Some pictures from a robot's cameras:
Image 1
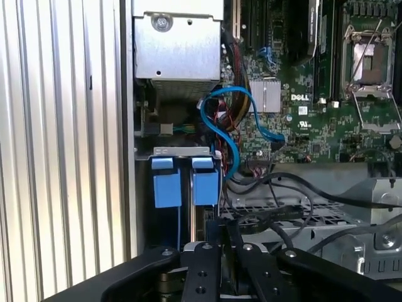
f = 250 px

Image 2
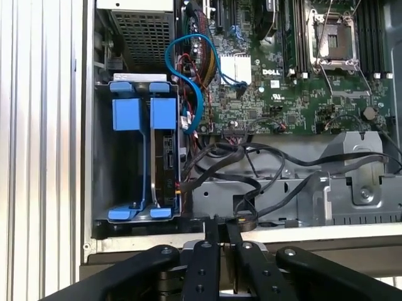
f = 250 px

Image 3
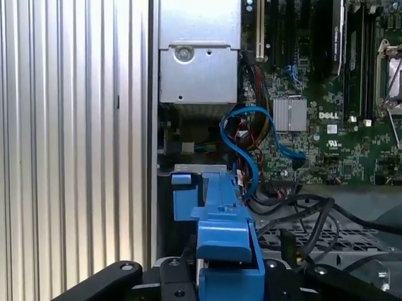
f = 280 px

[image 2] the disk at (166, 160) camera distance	21.1cm
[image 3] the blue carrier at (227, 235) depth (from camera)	10.7cm
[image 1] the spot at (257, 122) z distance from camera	33.6cm
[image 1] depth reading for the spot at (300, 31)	28.6cm
